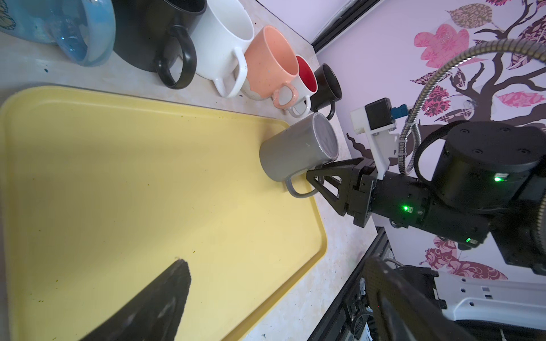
is the matte black ceramic mug at column 327, row 95 farther from the camera than the blue mug at column 74, row 24 or closer? one word please
=> farther
versus the matte black ceramic mug at column 327, row 95, is the yellow tray at column 137, row 183 farther or closer in camera depth?
=> closer
To put the matte black ceramic mug at column 327, row 95 where the yellow tray at column 137, row 183 is, should it go right or left in the photo?
=> left
